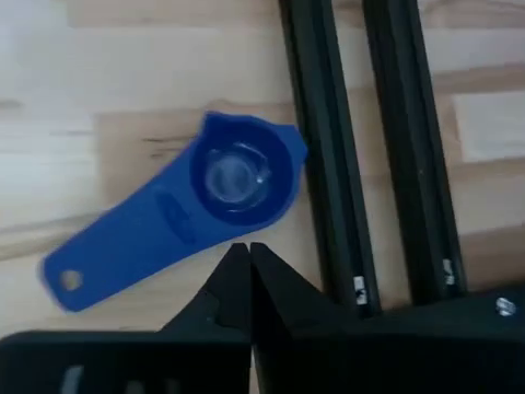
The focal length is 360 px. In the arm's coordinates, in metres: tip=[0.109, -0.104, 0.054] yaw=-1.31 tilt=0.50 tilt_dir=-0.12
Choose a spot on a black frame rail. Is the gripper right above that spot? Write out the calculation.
Black frame rail: pixel (393, 15)
Spot straight below the gripper: (211, 249)
Offset right in the image ≈ 0.101 m
Offset up in the image ≈ 0.126 m
Image right, in the arm's axes = (cos(yaw), sin(yaw)) = (cos(-1.31), sin(-1.31)) = (0.258, -0.966)
Image up, in the arm's axes = (-sin(yaw), cos(yaw)) = (0.966, 0.258)
Move = offset right × image right + offset up × image up = 0.101 × (0.258, -0.966) + 0.126 × (0.966, 0.258) = (0.148, -0.065) m
Goal = tip + move = (0.109, -0.104) + (0.148, -0.065) = (0.257, -0.169) m
Length of the move = √(0.148² + (-0.065)²) = 0.162 m
Lined up (within 0.02 m)? 0.162 ≥ 0.02, so no
